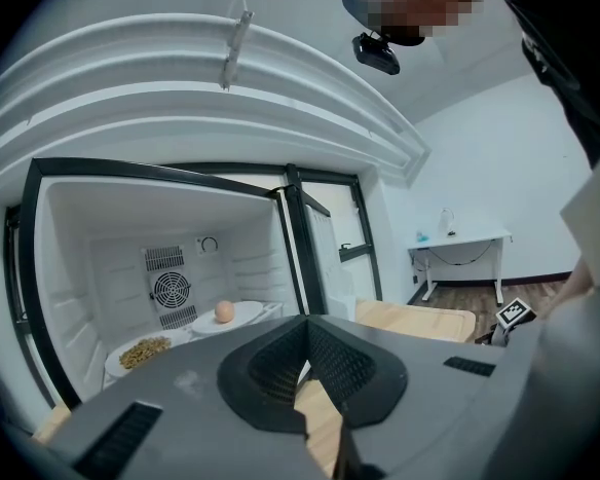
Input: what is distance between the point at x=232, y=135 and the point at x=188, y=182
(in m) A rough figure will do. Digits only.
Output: 0.8
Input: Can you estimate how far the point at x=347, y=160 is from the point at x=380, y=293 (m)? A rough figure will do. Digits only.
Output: 1.5
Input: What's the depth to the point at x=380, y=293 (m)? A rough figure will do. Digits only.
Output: 1.7
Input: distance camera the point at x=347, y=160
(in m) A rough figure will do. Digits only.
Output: 1.4
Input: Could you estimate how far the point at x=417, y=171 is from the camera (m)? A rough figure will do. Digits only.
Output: 1.9
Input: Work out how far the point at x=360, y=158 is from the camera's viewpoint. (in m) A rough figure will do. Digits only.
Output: 1.4
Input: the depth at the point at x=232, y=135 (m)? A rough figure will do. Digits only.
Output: 0.8
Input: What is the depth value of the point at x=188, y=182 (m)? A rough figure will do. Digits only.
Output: 0.2
